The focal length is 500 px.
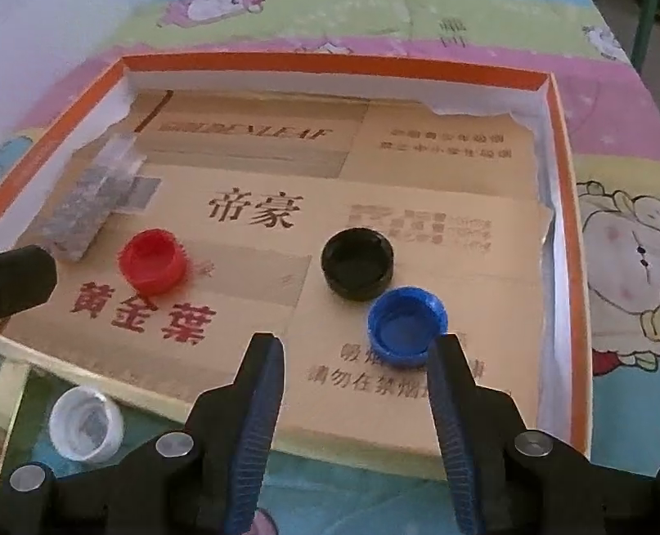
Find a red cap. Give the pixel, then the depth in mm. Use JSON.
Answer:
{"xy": [154, 260], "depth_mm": 228}

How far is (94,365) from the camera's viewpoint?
20.4 cm

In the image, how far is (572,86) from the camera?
311mm

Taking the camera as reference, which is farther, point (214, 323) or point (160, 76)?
point (160, 76)

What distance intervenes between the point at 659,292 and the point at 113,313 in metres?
0.254

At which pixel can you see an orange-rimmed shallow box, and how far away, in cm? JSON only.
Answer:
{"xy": [565, 230], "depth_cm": 20.2}

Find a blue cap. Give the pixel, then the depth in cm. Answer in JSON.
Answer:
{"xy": [406, 324], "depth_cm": 19.3}

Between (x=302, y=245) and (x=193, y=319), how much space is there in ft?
0.197

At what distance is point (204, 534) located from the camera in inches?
2.68

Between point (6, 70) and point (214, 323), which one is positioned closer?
point (214, 323)

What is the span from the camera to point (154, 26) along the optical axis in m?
0.444

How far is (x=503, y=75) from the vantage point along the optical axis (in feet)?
0.887

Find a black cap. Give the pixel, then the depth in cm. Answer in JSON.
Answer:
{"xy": [358, 260], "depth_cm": 21.0}

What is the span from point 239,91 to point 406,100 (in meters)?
0.115

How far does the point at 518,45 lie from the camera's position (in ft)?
1.160

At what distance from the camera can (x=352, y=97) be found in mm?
311

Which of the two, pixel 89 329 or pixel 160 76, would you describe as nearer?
pixel 89 329

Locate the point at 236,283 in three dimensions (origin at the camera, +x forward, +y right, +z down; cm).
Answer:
(22.4, -4.2, 0.7)

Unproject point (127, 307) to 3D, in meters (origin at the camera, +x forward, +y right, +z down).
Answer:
(0.222, -0.094, 0.020)

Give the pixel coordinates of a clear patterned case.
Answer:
[92,202]

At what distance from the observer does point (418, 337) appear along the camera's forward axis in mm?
190

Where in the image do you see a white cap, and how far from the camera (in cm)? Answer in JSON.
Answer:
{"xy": [87, 424], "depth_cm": 18.0}

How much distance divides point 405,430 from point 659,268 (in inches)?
5.76
